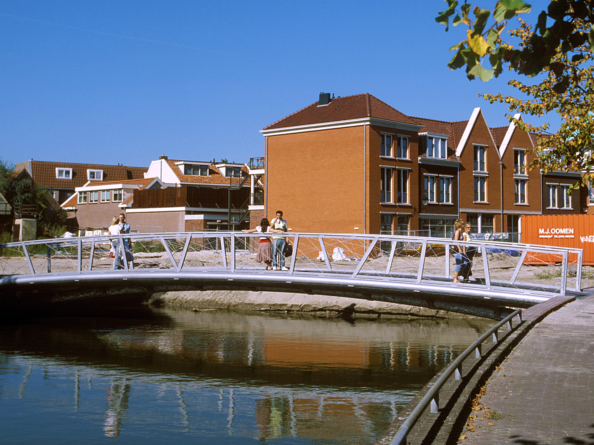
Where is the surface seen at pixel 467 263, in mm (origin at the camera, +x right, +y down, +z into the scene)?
(4136, 1007, 16143)

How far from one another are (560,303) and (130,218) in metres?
51.2

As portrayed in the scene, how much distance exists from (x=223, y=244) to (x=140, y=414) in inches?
283

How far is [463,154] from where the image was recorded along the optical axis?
1935 inches

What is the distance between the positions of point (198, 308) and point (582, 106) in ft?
65.7

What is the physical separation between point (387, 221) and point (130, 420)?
110 ft

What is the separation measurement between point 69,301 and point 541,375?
1967 cm

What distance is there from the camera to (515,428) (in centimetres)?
591

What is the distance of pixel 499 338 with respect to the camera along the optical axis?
10.5 meters

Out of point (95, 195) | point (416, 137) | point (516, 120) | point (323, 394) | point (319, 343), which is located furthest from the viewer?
point (95, 195)

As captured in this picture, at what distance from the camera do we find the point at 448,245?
15348 millimetres

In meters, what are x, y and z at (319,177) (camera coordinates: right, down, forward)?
(1.52, -2.97, 44.32)

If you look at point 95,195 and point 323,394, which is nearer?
point 323,394

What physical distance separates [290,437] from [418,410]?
16.9ft

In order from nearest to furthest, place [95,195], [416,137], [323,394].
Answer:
[323,394], [416,137], [95,195]

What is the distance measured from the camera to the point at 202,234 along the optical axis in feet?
57.8

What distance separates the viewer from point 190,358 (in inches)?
655

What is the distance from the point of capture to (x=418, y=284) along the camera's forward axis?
49.4 feet

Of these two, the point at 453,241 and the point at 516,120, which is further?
the point at 453,241

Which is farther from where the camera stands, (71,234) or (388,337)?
(71,234)

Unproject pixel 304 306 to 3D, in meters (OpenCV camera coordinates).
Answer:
(0.29, 3.18, 25.30)

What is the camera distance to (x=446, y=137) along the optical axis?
4788cm

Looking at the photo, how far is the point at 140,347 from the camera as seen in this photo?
1826 centimetres
